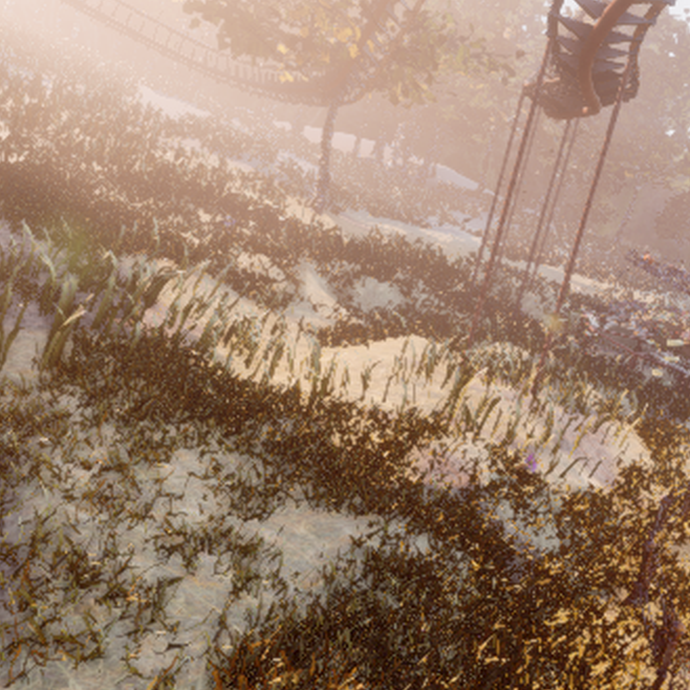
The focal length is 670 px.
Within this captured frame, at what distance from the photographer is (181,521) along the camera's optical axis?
334 inches

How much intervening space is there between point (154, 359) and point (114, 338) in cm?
81

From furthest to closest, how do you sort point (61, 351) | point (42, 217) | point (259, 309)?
1. point (259, 309)
2. point (42, 217)
3. point (61, 351)

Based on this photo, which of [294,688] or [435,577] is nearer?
[294,688]

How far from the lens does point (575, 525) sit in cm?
1245

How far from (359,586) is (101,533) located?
9.72ft

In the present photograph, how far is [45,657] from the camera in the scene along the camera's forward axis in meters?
5.71

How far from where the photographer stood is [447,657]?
792 cm

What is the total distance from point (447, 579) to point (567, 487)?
17.5 feet

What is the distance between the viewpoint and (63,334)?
10.6 m

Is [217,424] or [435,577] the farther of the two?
[217,424]

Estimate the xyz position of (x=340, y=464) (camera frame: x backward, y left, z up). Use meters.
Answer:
(-11.69, -0.03, -2.00)

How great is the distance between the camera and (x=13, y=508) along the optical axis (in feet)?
24.1

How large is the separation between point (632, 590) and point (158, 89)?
61.5 m

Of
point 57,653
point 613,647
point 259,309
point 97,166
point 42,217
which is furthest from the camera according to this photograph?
point 97,166

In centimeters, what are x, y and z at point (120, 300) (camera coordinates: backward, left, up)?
(-1490, 452, 97)

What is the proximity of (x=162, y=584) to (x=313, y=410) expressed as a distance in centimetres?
605

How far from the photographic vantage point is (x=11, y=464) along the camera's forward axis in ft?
25.8

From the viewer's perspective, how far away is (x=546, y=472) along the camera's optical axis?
524 inches

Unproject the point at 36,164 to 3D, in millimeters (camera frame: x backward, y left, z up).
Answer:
(-22845, 9537, 5816)

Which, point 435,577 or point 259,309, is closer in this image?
point 435,577

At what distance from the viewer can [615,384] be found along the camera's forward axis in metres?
22.0

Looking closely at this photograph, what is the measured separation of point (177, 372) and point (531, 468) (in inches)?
255
